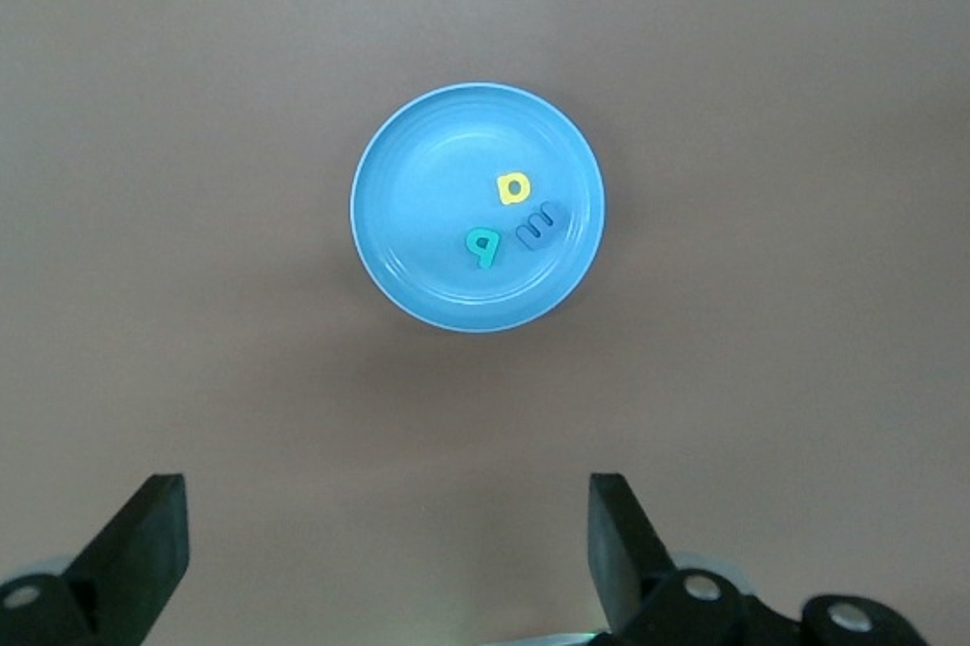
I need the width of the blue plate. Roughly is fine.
0.19 m or so.
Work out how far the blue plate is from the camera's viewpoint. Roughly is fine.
Roughly 0.54 m.
